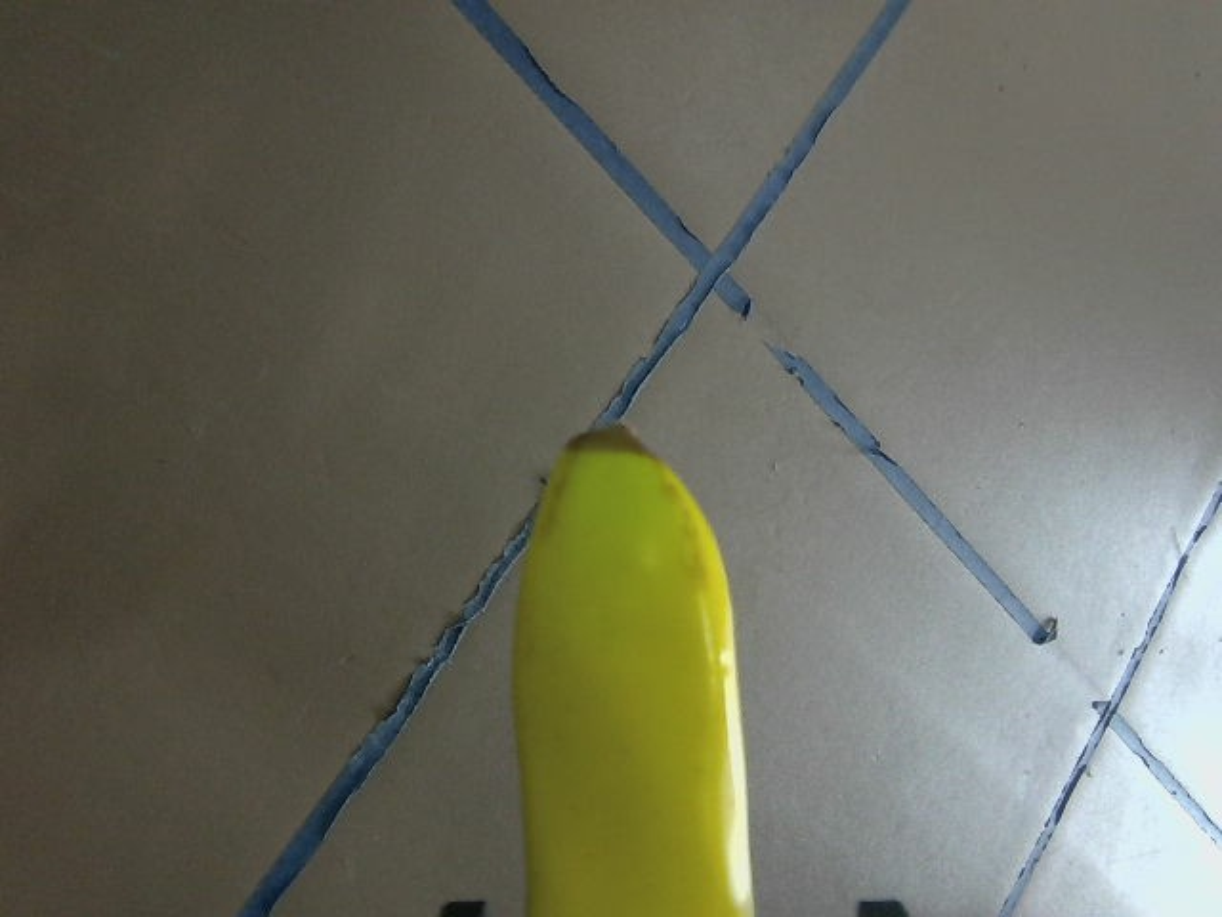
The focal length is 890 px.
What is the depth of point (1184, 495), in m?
0.56
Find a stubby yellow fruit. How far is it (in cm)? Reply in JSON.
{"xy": [625, 677], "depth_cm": 16.3}
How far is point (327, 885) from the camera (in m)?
0.31
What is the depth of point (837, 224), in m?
0.40
